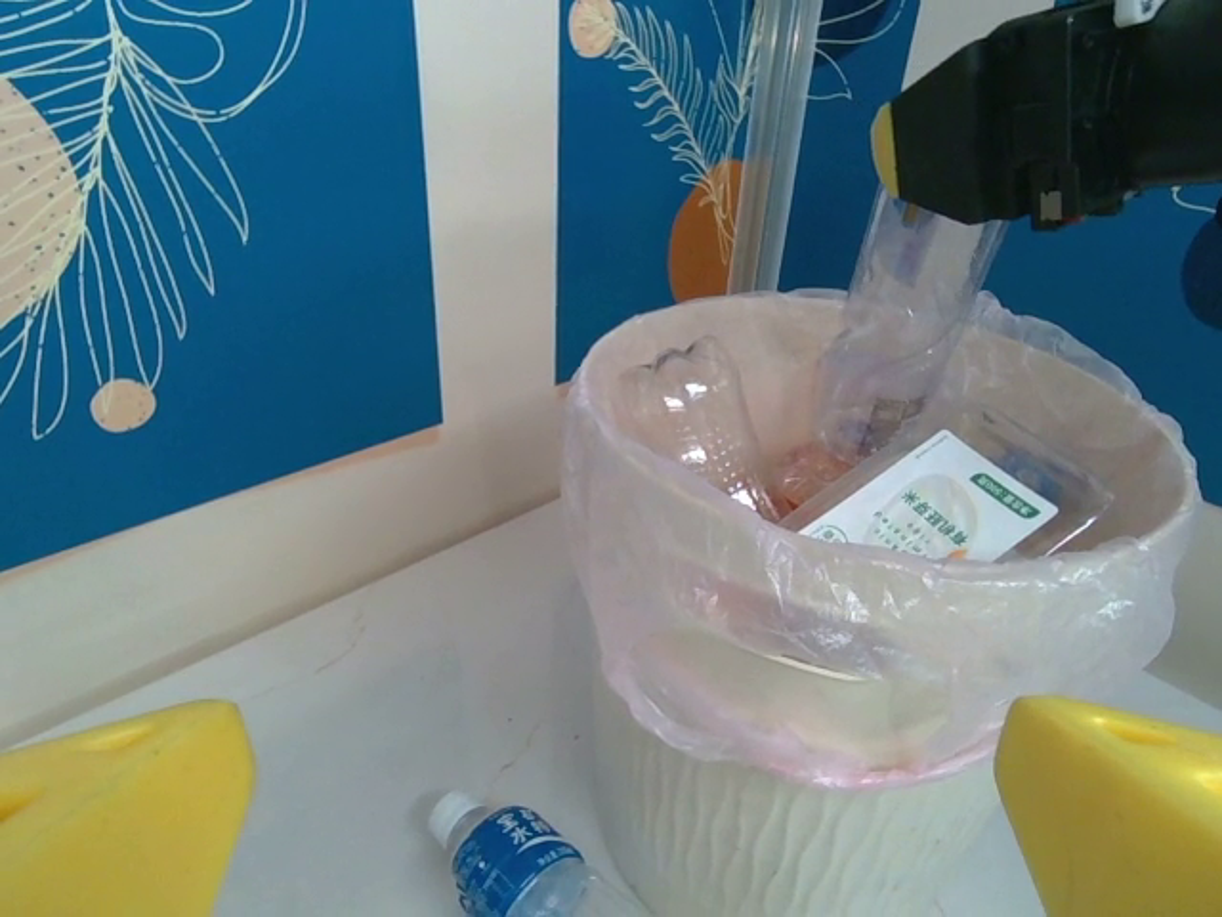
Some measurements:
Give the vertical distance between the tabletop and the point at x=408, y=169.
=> Approximately 13.2 inches
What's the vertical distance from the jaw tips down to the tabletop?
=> Approximately 14.3 inches
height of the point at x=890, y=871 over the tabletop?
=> Approximately 4.9 inches
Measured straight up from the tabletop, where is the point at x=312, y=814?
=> Approximately 0.0 inches
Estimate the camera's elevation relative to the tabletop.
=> Approximately 17.3 inches
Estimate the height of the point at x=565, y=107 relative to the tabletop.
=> Approximately 14.6 inches
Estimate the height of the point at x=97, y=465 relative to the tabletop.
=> Approximately 7.0 inches
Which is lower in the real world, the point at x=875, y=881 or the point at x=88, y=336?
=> The point at x=875, y=881
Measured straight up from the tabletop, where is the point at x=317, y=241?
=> Approximately 11.6 inches
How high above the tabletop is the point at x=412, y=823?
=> Approximately 0.0 inches
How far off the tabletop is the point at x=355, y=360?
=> Approximately 8.0 inches
